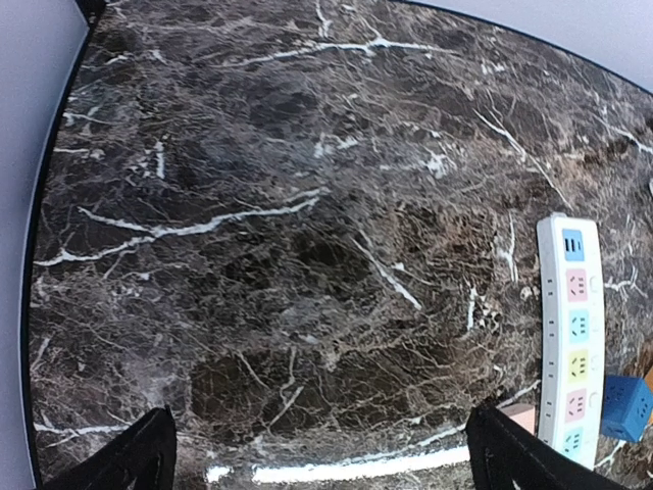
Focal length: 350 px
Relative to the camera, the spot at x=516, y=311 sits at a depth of 12 inches.
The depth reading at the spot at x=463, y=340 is 12 inches.
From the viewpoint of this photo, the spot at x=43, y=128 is 11 inches away.
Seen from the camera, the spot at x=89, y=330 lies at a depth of 10 inches.
